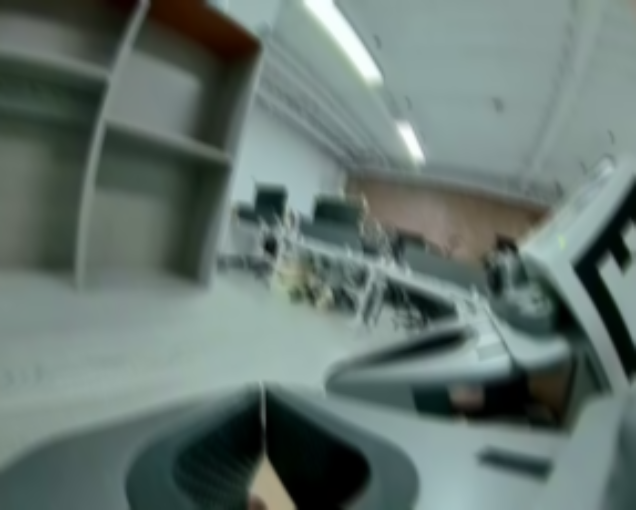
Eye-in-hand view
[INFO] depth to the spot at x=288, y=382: 25 centimetres
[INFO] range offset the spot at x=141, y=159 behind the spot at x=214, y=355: 13 centimetres
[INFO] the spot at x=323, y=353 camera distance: 34 centimetres
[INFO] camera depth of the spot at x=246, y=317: 39 centimetres
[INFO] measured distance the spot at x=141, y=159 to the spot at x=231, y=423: 52 centimetres
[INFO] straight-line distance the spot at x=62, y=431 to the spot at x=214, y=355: 18 centimetres
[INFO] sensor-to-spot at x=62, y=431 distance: 8 centimetres
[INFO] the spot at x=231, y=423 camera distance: 7 centimetres
